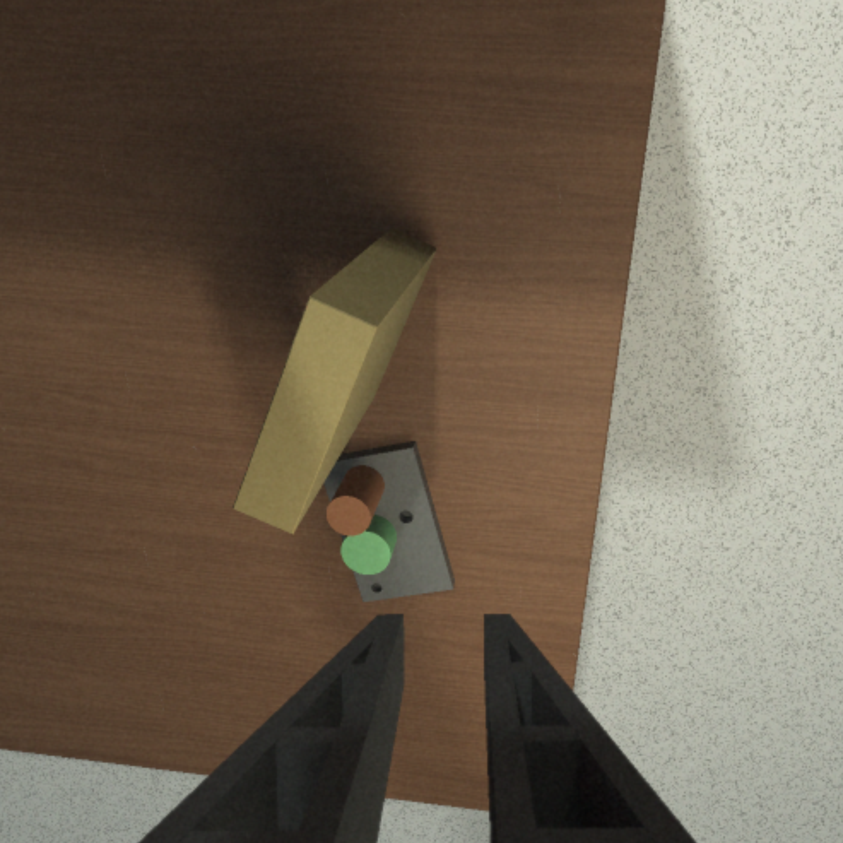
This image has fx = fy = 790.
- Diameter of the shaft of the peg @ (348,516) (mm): 37
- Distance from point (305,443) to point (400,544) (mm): 295
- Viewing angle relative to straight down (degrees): 25
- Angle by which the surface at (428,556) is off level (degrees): 0
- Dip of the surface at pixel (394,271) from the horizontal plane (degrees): 90
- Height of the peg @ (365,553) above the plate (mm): 30
